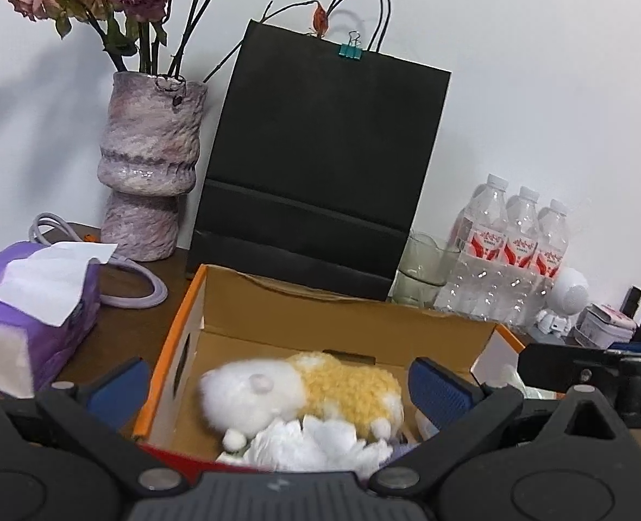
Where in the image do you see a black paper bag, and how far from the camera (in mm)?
(314, 173), 471 mm

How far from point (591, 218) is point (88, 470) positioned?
779 millimetres

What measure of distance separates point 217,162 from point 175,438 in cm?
31.7

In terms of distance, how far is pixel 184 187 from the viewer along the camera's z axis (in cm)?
48.4

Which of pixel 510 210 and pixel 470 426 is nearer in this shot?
pixel 470 426

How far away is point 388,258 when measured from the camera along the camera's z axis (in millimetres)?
496

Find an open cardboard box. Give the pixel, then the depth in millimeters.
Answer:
(336, 309), 398 millimeters

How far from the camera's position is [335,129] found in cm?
45.8

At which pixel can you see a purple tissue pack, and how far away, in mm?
(16, 313), 210 mm

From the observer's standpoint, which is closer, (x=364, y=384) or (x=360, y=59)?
(x=364, y=384)

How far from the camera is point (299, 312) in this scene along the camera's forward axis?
1.292 ft

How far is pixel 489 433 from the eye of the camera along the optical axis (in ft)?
0.245

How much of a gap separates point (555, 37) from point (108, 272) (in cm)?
74.9

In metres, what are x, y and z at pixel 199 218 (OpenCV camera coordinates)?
(-0.146, -0.052, 0.474)

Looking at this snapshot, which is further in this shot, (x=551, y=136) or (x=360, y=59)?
(x=551, y=136)

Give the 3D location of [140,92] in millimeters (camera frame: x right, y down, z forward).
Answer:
(-205, -197, 410)

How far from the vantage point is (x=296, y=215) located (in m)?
0.483

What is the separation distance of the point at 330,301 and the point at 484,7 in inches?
19.65

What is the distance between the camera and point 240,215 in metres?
0.478

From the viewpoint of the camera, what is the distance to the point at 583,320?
0.666 meters
